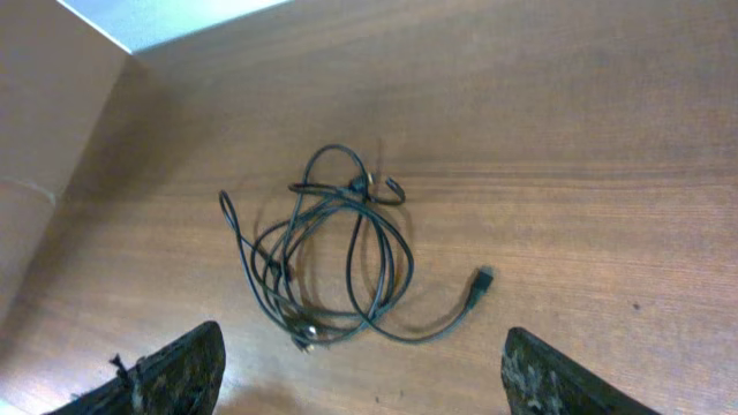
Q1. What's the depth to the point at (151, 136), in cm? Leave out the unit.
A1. 77.0

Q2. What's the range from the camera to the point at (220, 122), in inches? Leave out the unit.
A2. 26.7

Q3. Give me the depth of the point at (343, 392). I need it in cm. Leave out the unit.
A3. 39.5

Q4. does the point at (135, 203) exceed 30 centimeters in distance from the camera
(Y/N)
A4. Y

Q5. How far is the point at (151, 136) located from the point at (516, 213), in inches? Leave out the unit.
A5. 28.6

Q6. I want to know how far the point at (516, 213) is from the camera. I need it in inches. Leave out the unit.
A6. 15.1

